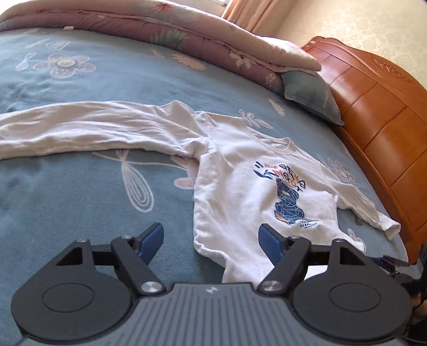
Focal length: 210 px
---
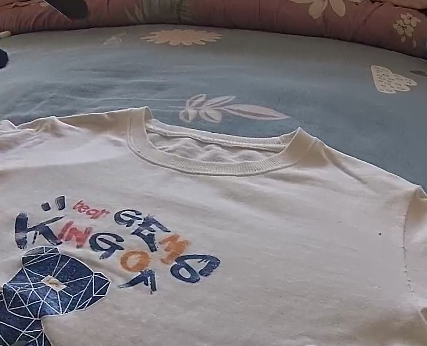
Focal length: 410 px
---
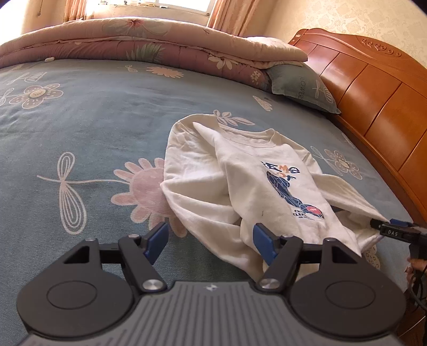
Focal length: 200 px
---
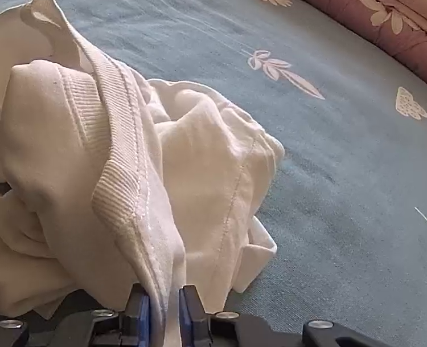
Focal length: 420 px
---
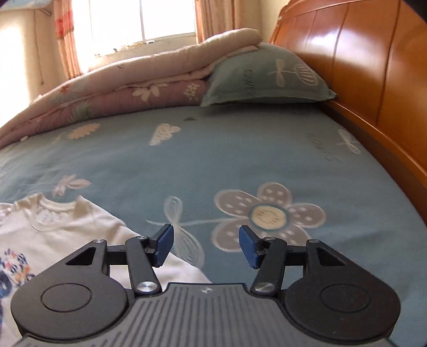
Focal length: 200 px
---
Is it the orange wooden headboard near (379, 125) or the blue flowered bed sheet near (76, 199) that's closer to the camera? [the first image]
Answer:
The blue flowered bed sheet is closer to the camera.
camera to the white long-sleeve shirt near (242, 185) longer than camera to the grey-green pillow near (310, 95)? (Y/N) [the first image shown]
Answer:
N
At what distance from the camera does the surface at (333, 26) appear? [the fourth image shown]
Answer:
The depth is 86.1 cm.
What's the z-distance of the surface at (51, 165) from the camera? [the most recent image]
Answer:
That's 45.2 cm.
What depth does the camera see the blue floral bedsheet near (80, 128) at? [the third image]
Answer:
That's 29.2 cm.
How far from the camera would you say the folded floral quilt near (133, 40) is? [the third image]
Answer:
The camera is 66.9 cm from the folded floral quilt near (133, 40).
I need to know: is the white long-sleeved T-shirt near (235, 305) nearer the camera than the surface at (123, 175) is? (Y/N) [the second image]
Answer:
Y
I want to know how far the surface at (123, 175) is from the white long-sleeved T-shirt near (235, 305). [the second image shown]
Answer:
Close to 15.5 cm.
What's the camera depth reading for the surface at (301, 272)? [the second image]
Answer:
Close to 21.4 cm.
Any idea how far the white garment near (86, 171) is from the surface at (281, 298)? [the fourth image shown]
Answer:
That's roughly 18.0 cm.
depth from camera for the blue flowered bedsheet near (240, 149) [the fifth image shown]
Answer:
Approximately 40.5 cm.
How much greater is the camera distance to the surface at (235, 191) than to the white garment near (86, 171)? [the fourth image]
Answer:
By about 6.6 cm.
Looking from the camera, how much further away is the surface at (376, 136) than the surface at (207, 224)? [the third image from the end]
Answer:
The gap is 49.9 cm.
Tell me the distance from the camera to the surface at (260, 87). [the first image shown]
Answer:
It's 91.8 cm away.
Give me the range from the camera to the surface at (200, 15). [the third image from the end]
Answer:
Close to 174.5 cm.
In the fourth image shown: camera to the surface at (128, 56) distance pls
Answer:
Roughly 44.0 cm.
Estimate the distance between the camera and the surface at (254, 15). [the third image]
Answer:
Depth: 175.7 cm.
